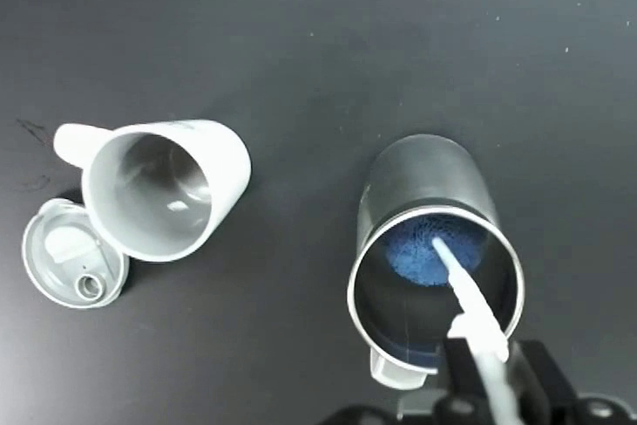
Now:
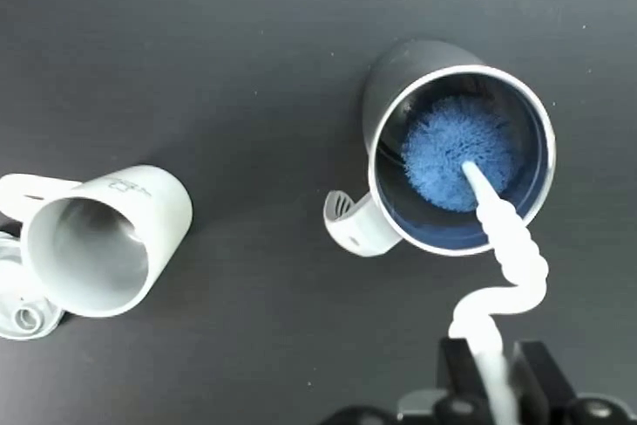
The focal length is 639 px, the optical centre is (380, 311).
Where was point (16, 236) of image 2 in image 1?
[77, 197]
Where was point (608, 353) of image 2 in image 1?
out of view
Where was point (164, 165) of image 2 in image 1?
[220, 118]
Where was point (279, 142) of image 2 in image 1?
[336, 86]
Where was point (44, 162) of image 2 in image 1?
[101, 123]
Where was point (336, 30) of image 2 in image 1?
out of view
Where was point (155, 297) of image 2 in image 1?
[215, 259]
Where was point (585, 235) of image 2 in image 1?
out of view
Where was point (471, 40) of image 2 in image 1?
out of view
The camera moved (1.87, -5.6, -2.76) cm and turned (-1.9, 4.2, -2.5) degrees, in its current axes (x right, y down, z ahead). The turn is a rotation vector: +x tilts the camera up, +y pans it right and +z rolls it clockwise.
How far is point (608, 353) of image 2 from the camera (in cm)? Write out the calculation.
In image 1: out of view, so can't triangulate
Estimated depth ≈ 59.1 cm
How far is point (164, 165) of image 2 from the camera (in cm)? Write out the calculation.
In image 1: (220, 118)
Lens distortion: small
Without the rotation = (220, 118) rotated by (1.9, -4.2, 2.5) degrees = (177, 82)
Disparity in y = 82 - 165 = -83 px
Pixels from centre = 82 - 311 = -229 px
Depth = (focal length × move down - pixels from centre × move ahead) / disparity = (639 × (-5.6) - (-229) × (-2.76)) / (-83) = (-3578.4 - 632.04) / (-83) = -4210.44 / (-83) = 50.7 cm
